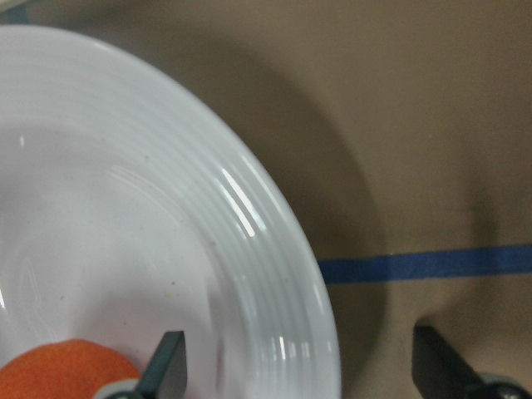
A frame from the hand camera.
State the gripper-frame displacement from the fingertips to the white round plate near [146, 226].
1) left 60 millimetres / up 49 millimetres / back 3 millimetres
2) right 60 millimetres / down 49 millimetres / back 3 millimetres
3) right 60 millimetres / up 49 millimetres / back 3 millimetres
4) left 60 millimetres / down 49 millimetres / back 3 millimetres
1
